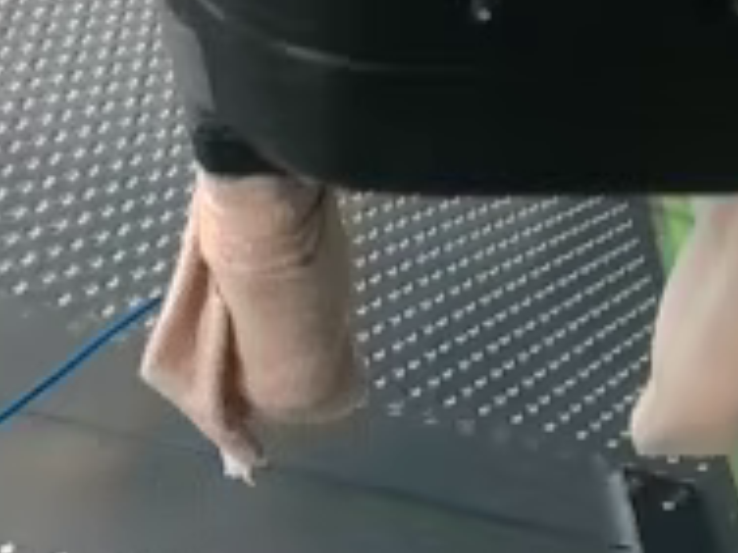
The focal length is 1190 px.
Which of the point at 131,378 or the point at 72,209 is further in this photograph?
the point at 72,209

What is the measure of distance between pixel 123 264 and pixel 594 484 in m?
0.269

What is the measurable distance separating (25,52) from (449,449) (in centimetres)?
33.2

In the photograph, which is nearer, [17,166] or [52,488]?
[52,488]

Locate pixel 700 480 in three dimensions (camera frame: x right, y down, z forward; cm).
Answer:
(18.7, 11.5, 66.2)

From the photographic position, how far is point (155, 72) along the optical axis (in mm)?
731

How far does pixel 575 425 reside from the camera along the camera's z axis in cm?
65.4

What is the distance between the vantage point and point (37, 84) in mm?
679

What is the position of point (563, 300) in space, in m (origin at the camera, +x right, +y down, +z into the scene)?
(0.121, 0.015, 0.739)

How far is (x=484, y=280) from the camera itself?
28.30 inches

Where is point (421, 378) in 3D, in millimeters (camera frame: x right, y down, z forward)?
(28, 54, 632)

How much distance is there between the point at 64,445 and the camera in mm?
511

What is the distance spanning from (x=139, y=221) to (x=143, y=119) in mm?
88

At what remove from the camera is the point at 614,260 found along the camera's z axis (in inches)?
31.37

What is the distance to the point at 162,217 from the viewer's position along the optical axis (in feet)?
2.108

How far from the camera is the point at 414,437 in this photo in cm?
59.7

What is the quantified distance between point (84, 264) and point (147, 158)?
9.9cm

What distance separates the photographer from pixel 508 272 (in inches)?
28.98

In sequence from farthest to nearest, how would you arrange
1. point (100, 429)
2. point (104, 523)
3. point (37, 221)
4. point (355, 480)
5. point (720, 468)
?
point (720, 468) > point (37, 221) > point (355, 480) > point (100, 429) > point (104, 523)

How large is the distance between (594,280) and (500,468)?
0.204m

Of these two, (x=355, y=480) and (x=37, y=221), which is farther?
(x=37, y=221)

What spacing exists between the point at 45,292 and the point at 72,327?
0.023 metres

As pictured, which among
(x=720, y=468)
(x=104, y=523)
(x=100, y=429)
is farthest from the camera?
(x=720, y=468)
